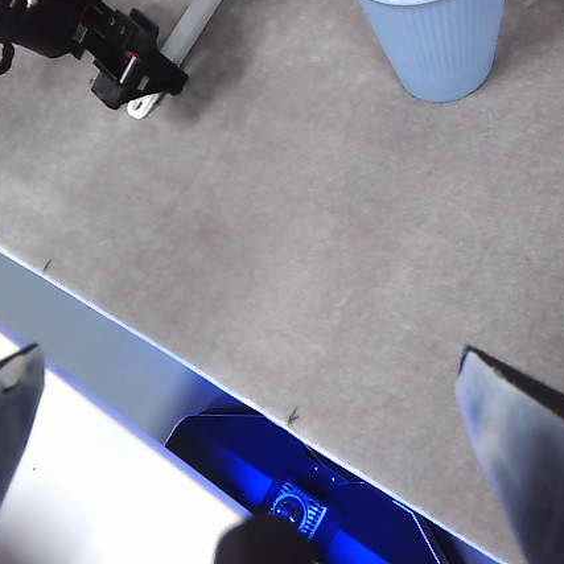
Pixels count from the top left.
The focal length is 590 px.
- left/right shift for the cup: right by 93 millimetres
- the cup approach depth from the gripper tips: 193 millimetres
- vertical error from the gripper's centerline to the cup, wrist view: up by 66 millimetres
